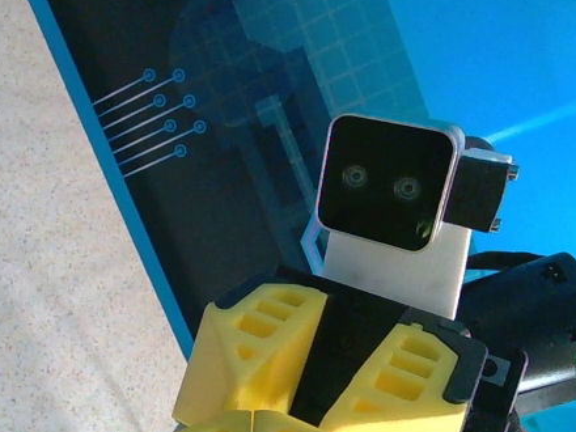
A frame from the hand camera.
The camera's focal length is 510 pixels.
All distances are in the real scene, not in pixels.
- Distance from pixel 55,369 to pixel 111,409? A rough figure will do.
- 0.08 m
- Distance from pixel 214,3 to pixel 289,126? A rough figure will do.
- 0.19 m
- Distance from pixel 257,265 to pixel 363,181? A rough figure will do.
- 0.54 m
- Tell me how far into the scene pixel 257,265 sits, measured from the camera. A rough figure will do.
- 0.71 m
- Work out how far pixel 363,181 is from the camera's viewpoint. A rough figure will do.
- 0.18 m
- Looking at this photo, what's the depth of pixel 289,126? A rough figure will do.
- 0.68 m
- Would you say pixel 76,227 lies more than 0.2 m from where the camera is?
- Yes
